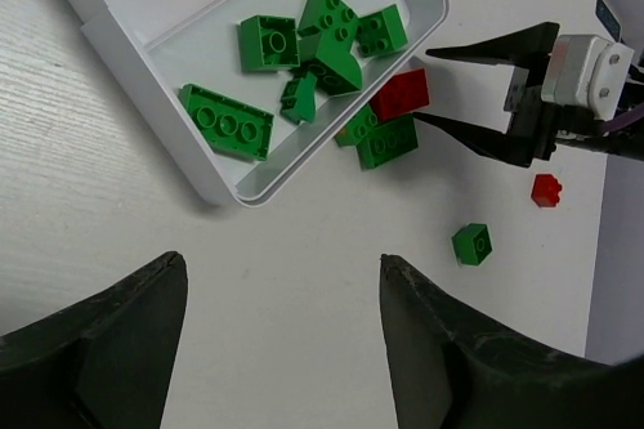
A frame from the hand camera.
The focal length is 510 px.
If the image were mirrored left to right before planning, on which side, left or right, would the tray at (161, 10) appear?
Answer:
Right
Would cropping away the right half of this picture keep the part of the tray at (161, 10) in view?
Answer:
Yes
